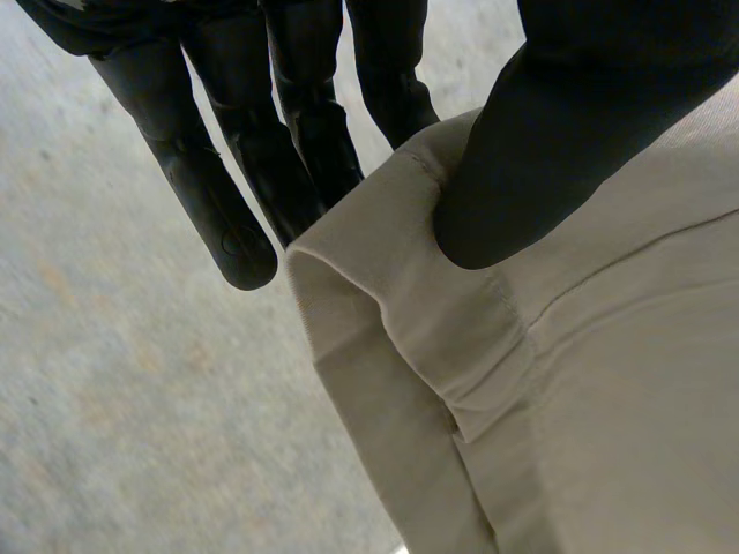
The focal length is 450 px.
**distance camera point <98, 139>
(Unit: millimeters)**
573 millimeters.

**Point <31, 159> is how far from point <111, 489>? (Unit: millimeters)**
430 millimeters.

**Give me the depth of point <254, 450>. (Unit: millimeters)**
639 millimeters.

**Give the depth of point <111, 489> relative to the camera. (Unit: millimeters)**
588 millimeters.

